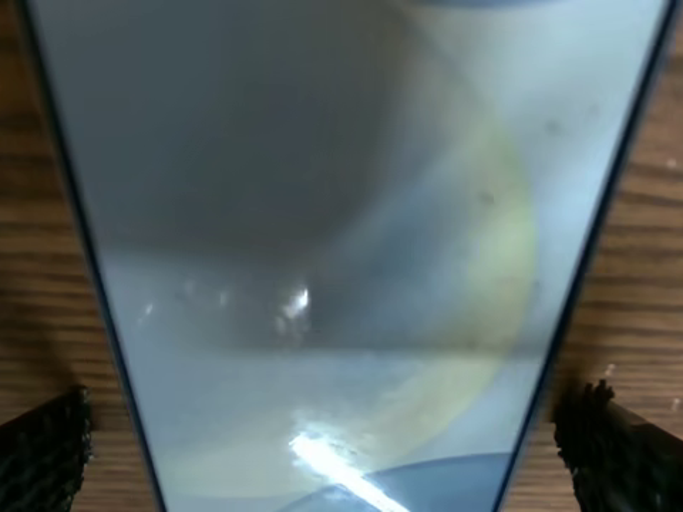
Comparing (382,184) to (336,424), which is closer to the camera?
(382,184)

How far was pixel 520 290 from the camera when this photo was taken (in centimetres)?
8.4

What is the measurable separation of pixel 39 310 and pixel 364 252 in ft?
0.197

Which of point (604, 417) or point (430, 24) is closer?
point (430, 24)

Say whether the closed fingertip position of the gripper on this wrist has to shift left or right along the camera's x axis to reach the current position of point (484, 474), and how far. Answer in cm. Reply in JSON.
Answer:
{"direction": "right", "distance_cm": 4.0}

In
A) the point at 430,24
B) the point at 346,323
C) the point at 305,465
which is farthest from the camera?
the point at 305,465

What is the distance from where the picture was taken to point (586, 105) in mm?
68

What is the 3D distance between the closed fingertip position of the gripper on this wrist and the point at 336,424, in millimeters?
7

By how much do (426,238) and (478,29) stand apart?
31mm

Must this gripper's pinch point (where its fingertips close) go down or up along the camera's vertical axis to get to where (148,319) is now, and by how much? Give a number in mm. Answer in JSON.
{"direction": "up", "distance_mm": 23}

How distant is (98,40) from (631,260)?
0.091m

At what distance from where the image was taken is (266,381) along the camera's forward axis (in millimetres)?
90

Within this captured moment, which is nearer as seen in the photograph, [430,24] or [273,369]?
[430,24]

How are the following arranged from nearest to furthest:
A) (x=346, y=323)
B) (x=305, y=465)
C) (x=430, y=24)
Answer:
(x=430, y=24)
(x=346, y=323)
(x=305, y=465)

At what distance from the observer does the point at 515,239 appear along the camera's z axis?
79 mm

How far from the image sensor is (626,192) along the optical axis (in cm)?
7.6

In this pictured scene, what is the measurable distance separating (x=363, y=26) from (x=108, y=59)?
0.114ft

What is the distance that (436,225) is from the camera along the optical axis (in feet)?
0.247

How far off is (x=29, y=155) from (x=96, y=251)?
1.8 cm

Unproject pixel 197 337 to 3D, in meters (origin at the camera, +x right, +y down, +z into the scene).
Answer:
(-0.027, 0.015, 0.083)

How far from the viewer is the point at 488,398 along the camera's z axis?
9.7cm

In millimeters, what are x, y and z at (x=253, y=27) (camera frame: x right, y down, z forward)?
(-12, -30, 61)

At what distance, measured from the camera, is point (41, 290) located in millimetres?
78

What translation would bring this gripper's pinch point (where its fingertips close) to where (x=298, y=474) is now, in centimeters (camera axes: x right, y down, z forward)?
(-0.3, 1.7, 1.1)

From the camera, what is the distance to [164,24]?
0.195ft

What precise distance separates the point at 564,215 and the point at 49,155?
0.081 m

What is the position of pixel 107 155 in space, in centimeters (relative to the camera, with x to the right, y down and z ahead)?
(-3.5, -1.5, 6.6)
